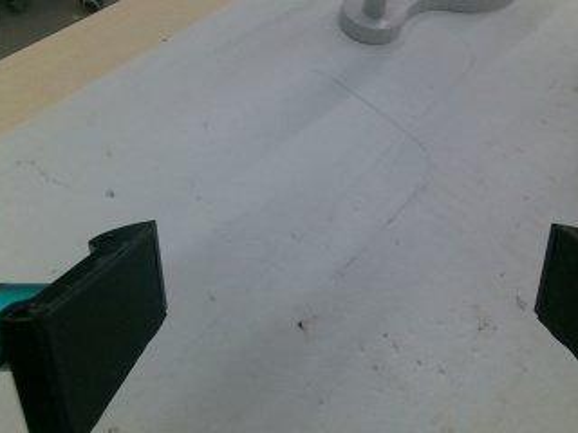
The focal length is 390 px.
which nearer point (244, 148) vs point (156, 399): point (156, 399)
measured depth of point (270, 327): 9.1in
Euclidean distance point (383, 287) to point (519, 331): 3.5in
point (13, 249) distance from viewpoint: 9.7in
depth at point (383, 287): 9.7in
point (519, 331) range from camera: 9.3in
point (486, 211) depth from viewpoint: 10.8in
